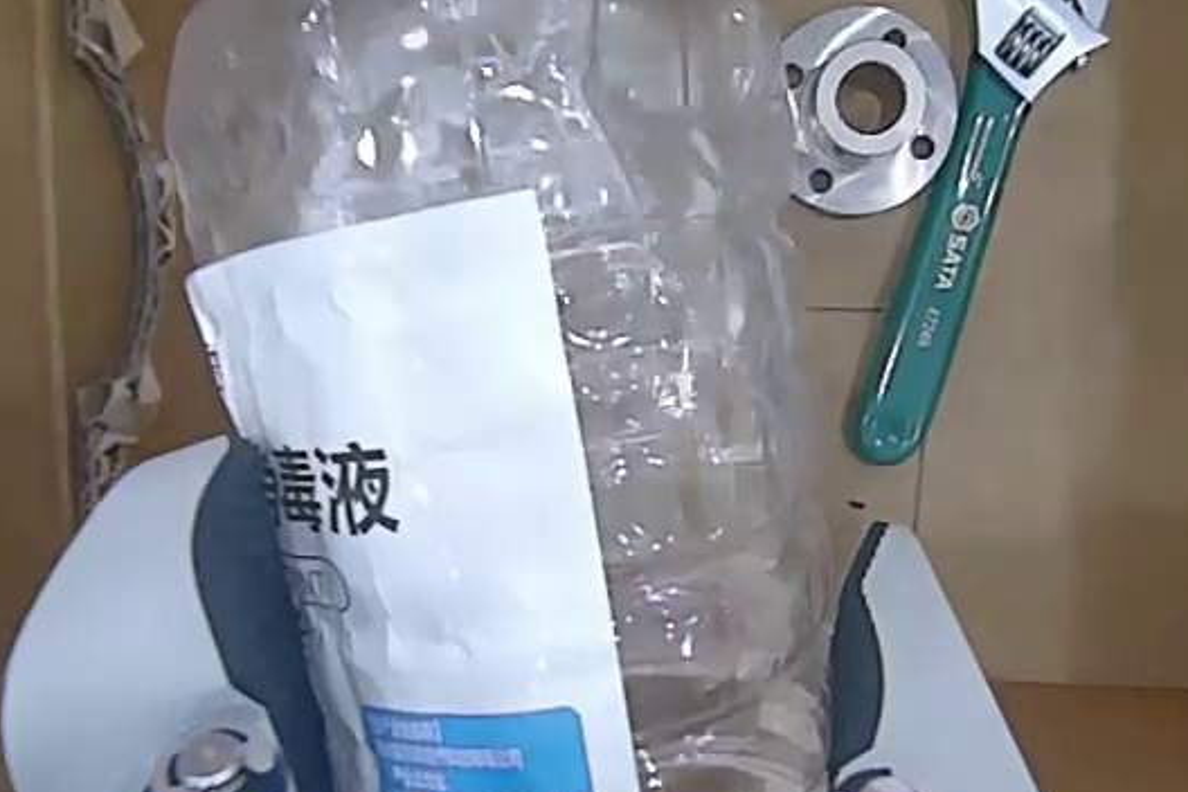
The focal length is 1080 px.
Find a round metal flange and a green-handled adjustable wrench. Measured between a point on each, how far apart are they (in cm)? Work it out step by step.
Round metal flange: at (876, 109), depth ≈ 29.9 cm
Green-handled adjustable wrench: at (977, 181), depth ≈ 29.4 cm
Gap in the image plane ≈ 3.4 cm
Depth gap = 29.9 - 29.4 = 0.5 cm
Total distance = √(gap in the image plane² + depth gap²) = √(3.4² + 0.5²) = 3.4 cm
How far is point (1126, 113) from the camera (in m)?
0.299
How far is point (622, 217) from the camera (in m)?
0.093
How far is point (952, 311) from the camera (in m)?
0.301
